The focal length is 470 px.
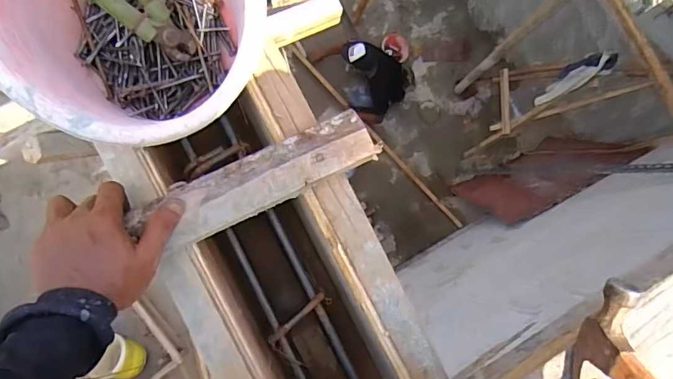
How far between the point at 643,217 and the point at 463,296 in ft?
2.755

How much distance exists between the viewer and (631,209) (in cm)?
214.7

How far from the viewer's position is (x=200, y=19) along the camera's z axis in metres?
0.490

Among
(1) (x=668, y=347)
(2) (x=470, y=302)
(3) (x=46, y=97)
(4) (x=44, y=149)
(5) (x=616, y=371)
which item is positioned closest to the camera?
(3) (x=46, y=97)

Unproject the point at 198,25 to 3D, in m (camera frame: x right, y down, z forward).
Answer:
(-0.143, -0.170, 0.489)

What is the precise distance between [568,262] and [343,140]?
6.094 feet

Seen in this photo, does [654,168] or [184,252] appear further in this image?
[654,168]

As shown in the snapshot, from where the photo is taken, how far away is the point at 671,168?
2260 mm

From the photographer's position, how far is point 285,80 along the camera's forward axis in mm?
507

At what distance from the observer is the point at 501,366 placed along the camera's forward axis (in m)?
0.471

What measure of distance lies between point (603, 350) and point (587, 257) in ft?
5.752

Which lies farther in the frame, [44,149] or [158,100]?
[44,149]

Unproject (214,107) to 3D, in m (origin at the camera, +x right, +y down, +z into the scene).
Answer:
(-0.092, -0.062, 0.354)

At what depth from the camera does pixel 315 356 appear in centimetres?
69.7

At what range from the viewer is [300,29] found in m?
0.843

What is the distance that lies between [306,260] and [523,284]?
5.370 feet

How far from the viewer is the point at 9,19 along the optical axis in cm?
38.1

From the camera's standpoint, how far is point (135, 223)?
1.463ft

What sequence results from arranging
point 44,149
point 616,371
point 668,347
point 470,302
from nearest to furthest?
point 616,371 → point 668,347 → point 44,149 → point 470,302

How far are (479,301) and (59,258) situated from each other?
193.2 cm

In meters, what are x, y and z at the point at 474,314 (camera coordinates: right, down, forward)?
(0.575, 0.518, 1.963)

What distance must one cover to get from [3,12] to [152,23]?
0.115 m
